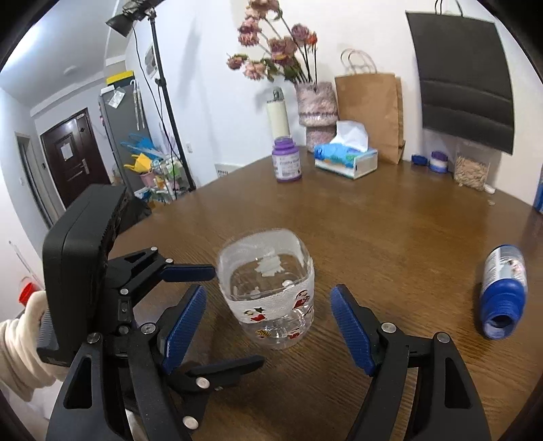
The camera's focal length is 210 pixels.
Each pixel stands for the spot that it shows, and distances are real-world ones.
Operator: Any idea how far pixel (204, 148) is from pixel (217, 112)? Tell me briefly.
Robot: Looks like 0.376 m.
Operator: Tell me the distance between the camera and pixel (428, 166). Tell me briefly.
Robot: Looks like 0.438 m.
Operator: how far pixel (406, 317) from pixel (154, 109)
Tell me briefly.
Robot: 2.515 m
Operator: Check: pixel (102, 165) nearer than 2 m to camera?
Robot: nope
Operator: I need to know if pixel (406, 317) is closer than 0.33 m to the camera.
Robot: yep
